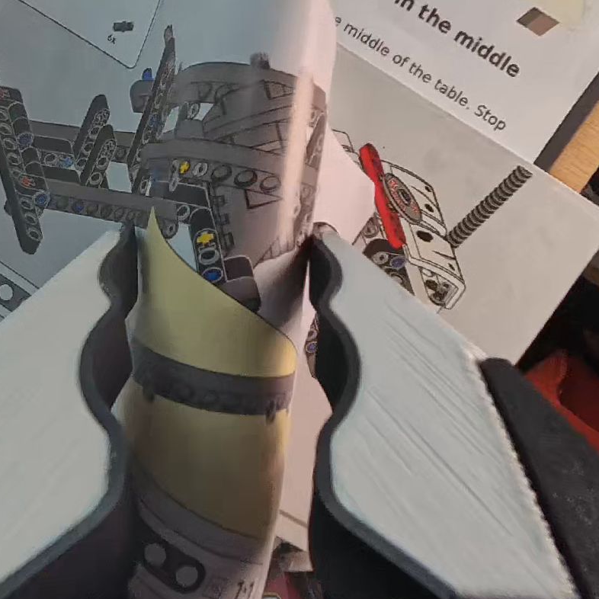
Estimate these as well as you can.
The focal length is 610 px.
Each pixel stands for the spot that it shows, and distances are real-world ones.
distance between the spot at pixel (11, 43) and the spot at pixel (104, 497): 0.147m
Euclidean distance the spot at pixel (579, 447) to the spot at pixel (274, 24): 0.095m
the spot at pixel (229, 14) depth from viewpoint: 0.125m
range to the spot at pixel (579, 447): 0.084m
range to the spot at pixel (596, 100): 0.173m
